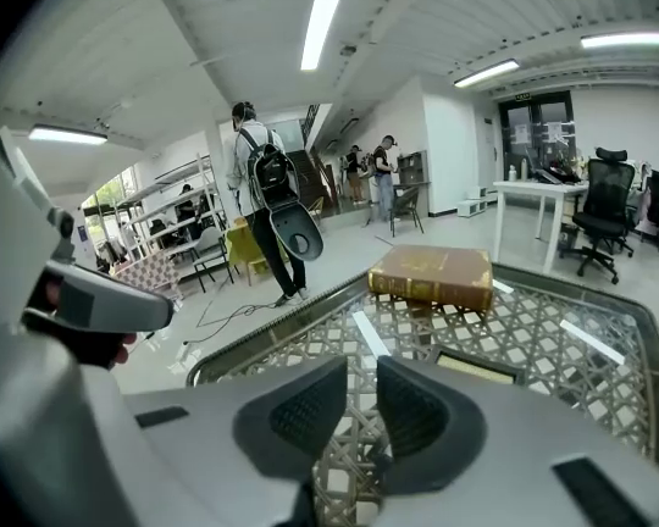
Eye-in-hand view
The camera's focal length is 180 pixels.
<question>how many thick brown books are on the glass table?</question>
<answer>there's one thick brown book on the glass table.</answer>
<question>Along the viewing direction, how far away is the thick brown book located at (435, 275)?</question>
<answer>0.28m</answer>
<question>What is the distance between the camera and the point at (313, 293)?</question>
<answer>1.76m</answer>
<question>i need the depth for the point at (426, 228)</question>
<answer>2.74m</answer>
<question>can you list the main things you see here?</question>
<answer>i can see a gripper, a glass-topped table, a brown book, a white desk, a black office chair, shelves, ceiling lights and some people.</answer>
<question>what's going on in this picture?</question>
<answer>a gripper is held over a glass-topped table with a thick brown book on it, in a white room where a few people are standing around in the background.</answer>
